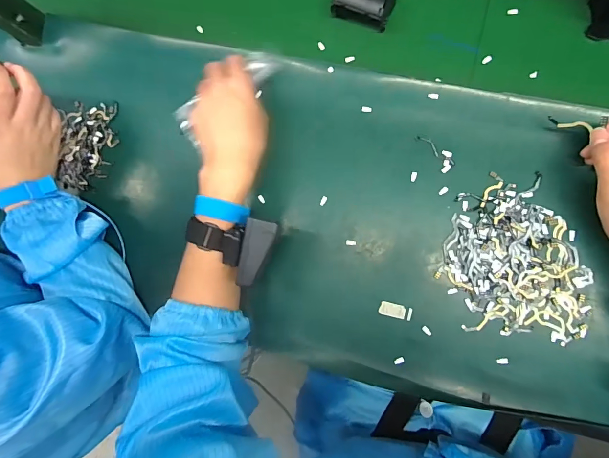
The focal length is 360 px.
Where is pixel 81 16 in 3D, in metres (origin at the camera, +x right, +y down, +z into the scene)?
(-0.303, -0.291, 0.516)

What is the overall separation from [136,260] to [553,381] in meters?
0.50

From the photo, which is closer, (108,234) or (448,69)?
(448,69)

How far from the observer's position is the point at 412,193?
15.77 inches

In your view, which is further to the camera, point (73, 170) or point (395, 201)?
point (73, 170)

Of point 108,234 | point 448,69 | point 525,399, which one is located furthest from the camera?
point 108,234

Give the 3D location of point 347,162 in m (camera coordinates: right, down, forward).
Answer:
(0.053, -0.079, 0.422)

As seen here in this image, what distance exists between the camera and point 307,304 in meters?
0.41

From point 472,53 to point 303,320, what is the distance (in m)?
0.37

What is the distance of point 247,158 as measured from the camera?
376mm

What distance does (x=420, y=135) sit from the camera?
402 millimetres

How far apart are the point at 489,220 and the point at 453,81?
0.552 feet

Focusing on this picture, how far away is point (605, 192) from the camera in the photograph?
0.31 meters

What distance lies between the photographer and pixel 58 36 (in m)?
0.52

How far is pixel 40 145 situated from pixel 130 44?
170 millimetres

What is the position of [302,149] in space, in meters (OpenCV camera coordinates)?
(0.000, -0.097, 0.434)

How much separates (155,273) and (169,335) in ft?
0.51

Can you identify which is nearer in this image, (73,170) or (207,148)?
(207,148)

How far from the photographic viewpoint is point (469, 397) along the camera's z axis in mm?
366

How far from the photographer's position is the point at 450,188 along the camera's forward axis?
0.39m

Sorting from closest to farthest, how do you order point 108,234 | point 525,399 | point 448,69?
1. point 525,399
2. point 448,69
3. point 108,234

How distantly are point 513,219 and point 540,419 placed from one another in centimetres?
20.8

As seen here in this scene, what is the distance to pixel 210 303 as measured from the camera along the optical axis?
36.0 cm
